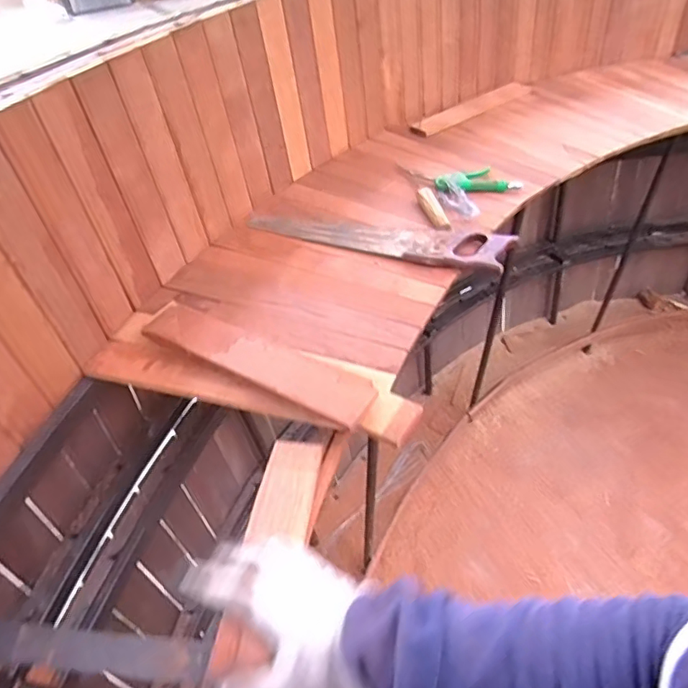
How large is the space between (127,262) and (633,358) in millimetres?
1663

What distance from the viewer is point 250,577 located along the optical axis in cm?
42.9

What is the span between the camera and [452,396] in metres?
1.753

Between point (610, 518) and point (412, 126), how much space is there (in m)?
1.140

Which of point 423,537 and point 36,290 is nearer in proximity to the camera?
point 36,290

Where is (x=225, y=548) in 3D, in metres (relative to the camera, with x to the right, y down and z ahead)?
(-0.099, 0.171, 0.456)

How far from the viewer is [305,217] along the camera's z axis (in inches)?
40.06

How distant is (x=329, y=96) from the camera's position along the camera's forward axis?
3.761 ft

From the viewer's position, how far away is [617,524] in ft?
4.758

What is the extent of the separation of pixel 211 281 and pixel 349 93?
582 millimetres

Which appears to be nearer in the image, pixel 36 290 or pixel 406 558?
pixel 36 290

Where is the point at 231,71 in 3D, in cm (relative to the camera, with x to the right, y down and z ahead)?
(-19.1, -46.1, 92.4)

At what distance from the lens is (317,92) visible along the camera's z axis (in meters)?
1.111

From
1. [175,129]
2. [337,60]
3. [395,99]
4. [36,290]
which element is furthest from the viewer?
[395,99]

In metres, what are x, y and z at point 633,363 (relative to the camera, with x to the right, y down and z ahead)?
(0.968, 0.064, 1.823)

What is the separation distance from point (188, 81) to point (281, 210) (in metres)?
0.273

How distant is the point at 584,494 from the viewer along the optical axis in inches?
59.79

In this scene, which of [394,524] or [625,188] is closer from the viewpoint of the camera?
[394,524]

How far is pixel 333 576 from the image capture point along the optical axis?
1.455 ft

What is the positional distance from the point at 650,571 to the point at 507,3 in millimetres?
1458

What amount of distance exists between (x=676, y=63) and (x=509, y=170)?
31.91 inches

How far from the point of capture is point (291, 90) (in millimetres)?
1058

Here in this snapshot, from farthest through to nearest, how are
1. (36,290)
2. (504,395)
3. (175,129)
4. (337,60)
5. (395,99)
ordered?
1. (504,395)
2. (395,99)
3. (337,60)
4. (175,129)
5. (36,290)
